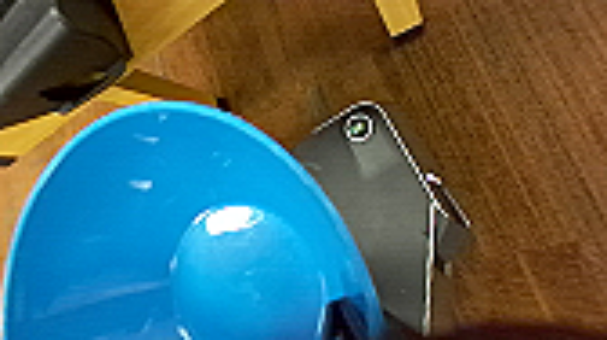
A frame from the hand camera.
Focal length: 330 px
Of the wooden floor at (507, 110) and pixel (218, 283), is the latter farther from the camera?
no
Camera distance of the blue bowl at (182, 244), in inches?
7.7 inches
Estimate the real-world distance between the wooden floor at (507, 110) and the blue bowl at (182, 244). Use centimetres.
81.3 centimetres
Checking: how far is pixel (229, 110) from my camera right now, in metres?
1.194 metres
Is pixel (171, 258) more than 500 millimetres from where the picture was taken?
no
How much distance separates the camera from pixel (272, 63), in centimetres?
110.0 centimetres
